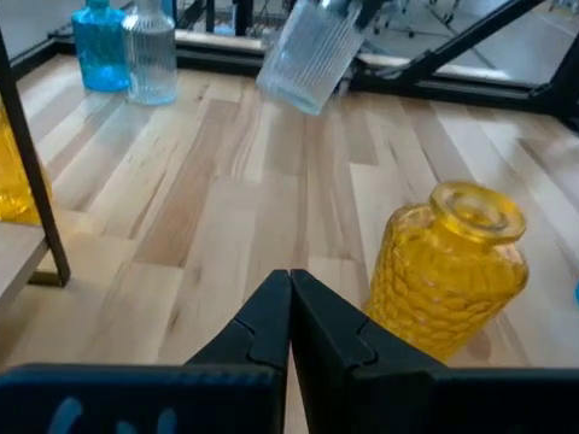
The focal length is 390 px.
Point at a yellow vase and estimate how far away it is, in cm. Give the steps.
Location: (454, 271)
Edges: (395, 211), (495, 315)
Size in the image = √((495 − 395)² + (315 − 211)²) = 144 px
True size ≈ 7.2 cm
Distance from the camera = focal length × true size / size in the image = 390 × 7.2 / 144 = 19.5 cm
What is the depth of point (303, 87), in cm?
28.5
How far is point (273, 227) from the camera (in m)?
0.320
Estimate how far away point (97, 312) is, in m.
0.243
